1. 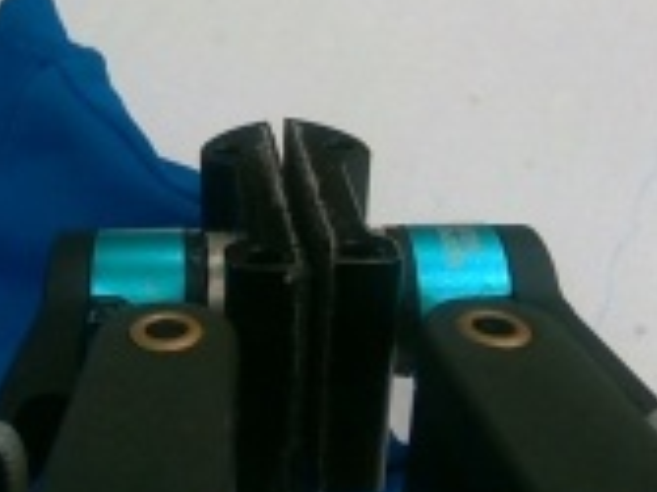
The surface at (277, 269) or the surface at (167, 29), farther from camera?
The surface at (167, 29).
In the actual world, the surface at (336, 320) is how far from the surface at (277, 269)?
Approx. 0.3 inches.
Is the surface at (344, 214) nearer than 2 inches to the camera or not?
Nope.
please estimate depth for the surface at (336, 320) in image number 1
Approx. 3.4 inches.
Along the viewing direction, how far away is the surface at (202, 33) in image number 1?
Approx. 9.3 inches.
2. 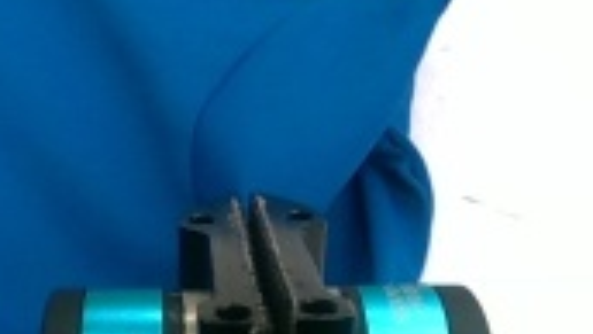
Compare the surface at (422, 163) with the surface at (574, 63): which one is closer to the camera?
The surface at (422, 163).
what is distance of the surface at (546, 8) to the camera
Approx. 7.7 inches.
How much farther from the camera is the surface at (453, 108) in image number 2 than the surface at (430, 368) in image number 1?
3.9 inches.
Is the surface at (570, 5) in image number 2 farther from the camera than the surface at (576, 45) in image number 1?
Nope.
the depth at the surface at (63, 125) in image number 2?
Approx. 6.3 inches.
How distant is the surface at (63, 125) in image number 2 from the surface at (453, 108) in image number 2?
Approx. 3.3 inches.
